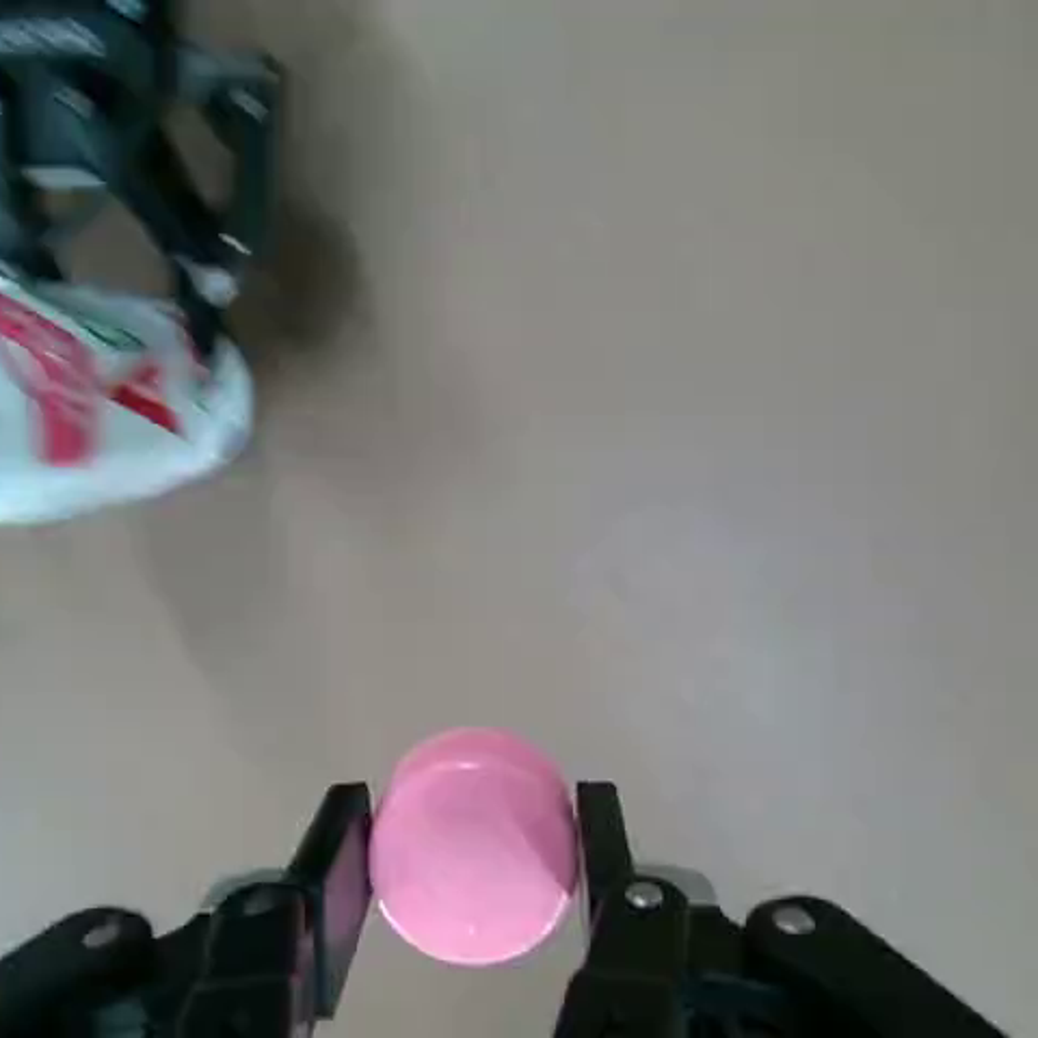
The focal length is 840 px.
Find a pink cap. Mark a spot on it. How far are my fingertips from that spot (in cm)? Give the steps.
Where the fingertips would meet: at (477, 815), depth ≈ 15.6 cm
Pink cap: at (474, 866), depth ≈ 14.2 cm
Forward = object depth - fingertip depth = 14.2 - 15.6 = -1.4 cm
Right of the fingertips ≈ 0.0 cm
Down from the fingertips ≈ 0.4 cm
Distance = √(forward² + right² + down²) = √((-1.4)² + 0.0² + 0.4²) = 1.5 cm
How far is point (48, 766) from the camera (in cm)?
37.7
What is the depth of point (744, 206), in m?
0.34
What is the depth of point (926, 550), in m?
0.37
